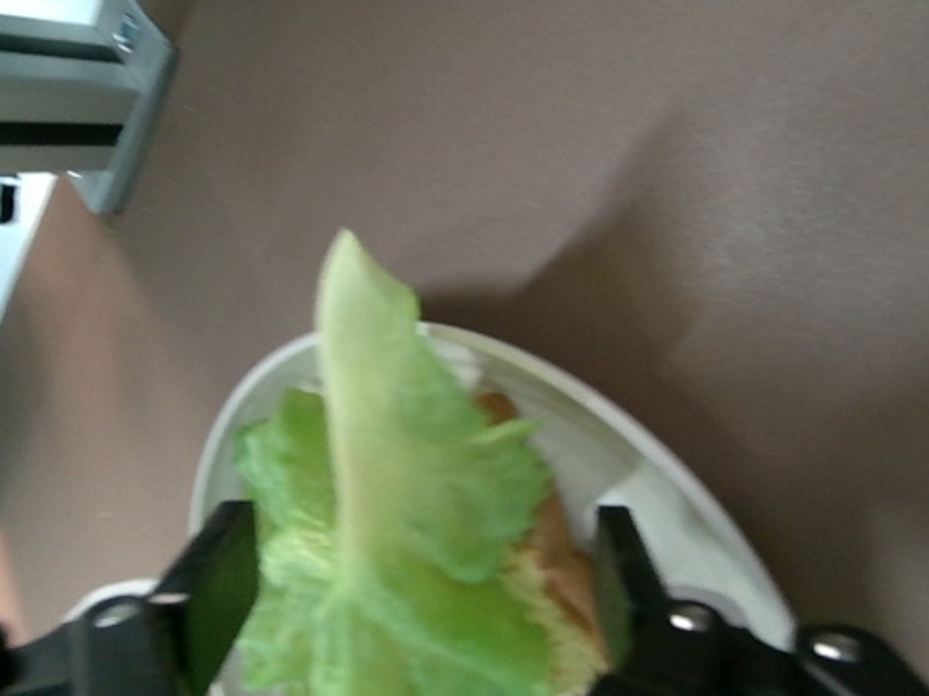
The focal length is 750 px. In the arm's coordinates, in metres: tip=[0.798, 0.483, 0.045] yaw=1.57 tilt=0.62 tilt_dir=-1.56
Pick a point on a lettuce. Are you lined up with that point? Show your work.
Lettuce: at (395, 616)
Going straight down, the gripper lands at: (433, 533)
Offset right in the image ≈ -0.007 m
Offset up in the image ≈ -0.019 m
Image right, in the arm's axes = (cos(yaw), sin(yaw)) = (cos(1.57), sin(1.57)) = (0.001, 1.000)
Image up, in the arm's axes = (-sin(yaw), cos(yaw)) = (-1.000, 0.001)
Move = offset right × image right + offset up × image up = -0.007 × (0.001, 1.000) + (-0.019) × (-1.000, 0.001) = (0.019, -0.007) m
New position = tip + move = (0.798, 0.483) + (0.019, -0.007) = (0.817, 0.476) m
Length of the move = √(0.019² + (-0.007)²) = 0.02025 m
Lined up (within 0.02 m)? 0.02025 ≥ 0.02, so no
